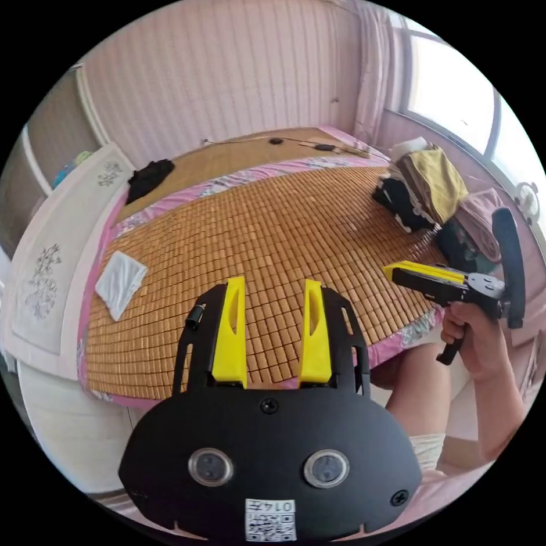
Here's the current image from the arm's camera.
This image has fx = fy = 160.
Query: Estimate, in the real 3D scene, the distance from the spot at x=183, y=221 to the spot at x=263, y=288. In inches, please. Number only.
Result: 25.3
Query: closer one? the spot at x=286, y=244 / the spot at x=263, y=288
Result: spot at x=263, y=288
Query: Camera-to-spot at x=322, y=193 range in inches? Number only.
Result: 32.5
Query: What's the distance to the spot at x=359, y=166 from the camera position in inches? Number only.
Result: 38.3
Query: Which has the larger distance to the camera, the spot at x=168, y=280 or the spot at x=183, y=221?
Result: spot at x=183, y=221
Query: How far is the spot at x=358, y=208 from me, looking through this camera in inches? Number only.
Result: 29.4
